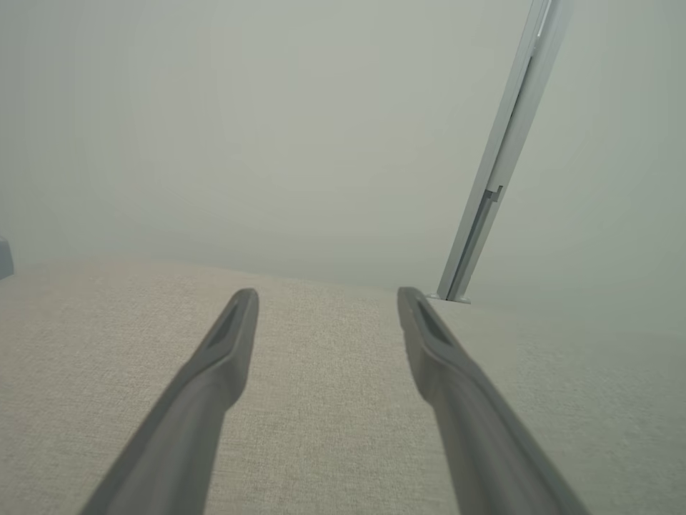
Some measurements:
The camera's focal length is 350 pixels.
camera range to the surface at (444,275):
782 millimetres
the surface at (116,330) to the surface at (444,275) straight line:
640 millimetres
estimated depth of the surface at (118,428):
216 millimetres
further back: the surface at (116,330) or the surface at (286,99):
The surface at (286,99)
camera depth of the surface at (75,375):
246 millimetres
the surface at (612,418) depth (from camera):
311 millimetres
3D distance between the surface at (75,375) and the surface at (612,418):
440 millimetres
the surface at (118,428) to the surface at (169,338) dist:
93 millimetres
